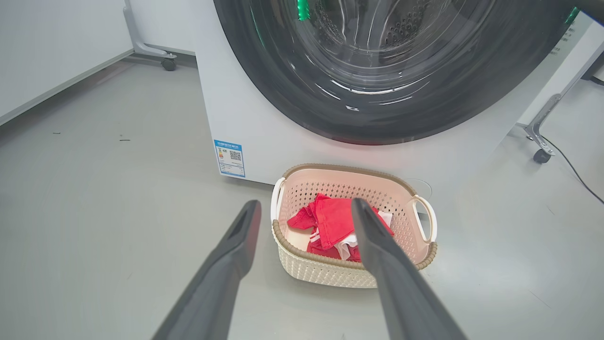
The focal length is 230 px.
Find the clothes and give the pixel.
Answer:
(330, 219)

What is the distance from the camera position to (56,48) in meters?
0.687

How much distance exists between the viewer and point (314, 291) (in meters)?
0.439

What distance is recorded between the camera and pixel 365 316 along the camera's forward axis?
431mm

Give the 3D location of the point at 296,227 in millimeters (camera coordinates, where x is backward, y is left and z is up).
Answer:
(-506, 16, -103)

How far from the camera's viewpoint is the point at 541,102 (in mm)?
943

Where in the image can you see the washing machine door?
(377, 118)

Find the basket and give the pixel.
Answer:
(330, 274)

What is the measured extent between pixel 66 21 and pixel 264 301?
3.511 ft

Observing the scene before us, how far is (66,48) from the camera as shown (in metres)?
0.716

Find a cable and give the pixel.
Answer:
[574,171]

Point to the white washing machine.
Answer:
(236, 94)

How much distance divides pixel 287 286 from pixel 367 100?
36.0 cm

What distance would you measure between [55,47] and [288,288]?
3.389 ft

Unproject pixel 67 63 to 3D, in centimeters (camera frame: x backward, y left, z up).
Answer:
(-72.9, 80.5, 39.8)

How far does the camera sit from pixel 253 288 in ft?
1.358

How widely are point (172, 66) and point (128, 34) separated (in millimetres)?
248

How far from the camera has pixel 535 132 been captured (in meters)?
1.013

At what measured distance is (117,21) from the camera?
881mm
